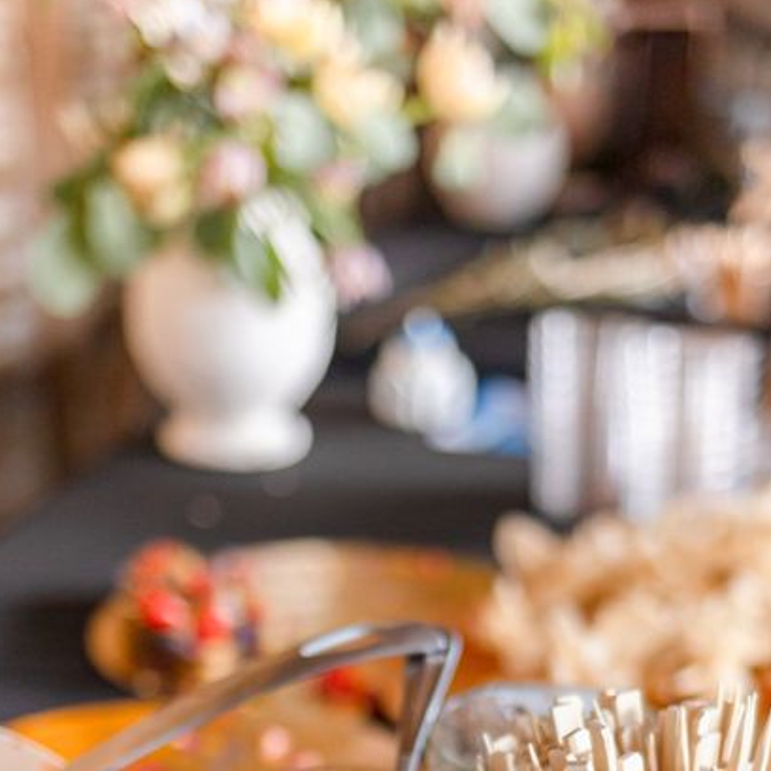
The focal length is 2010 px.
i need the depth for the white rose seen at (x=459, y=78) Answer: About 1.40 meters from the camera.
i need the depth for the spot at (x=80, y=38) Answer: About 1.79 meters from the camera.
i need the depth for the small white vase seen at (x=234, y=349) Answer: About 1.39 meters from the camera.
i need the depth for the eucalyptus leaf seen at (x=61, y=270) Answer: About 1.32 meters from the camera.
